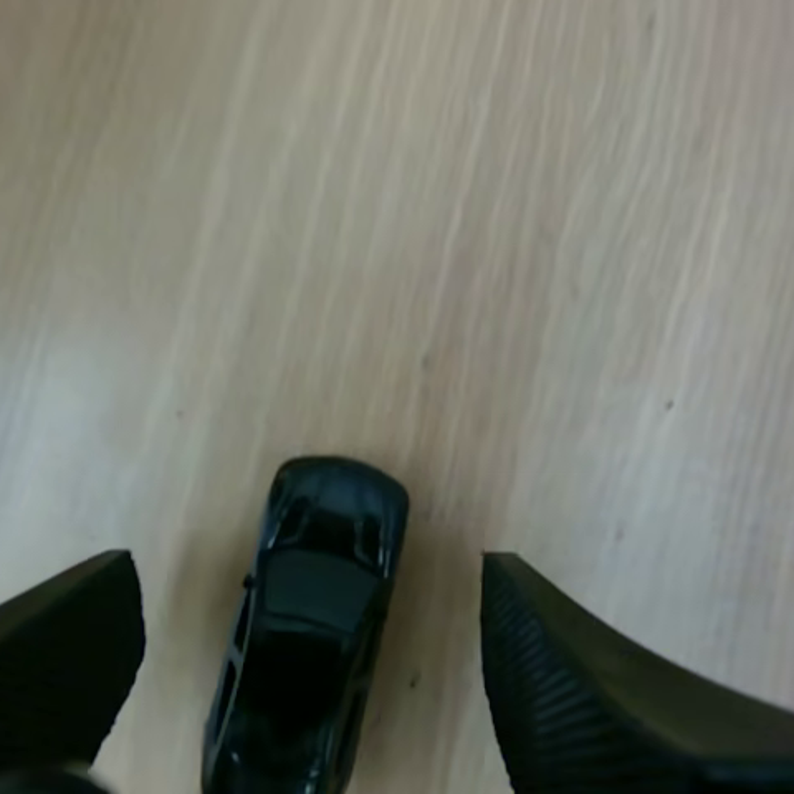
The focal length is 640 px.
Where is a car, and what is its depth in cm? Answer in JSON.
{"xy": [305, 636], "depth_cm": 11.1}
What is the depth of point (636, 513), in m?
0.134
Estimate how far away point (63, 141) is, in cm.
14.1
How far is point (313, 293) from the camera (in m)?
0.138
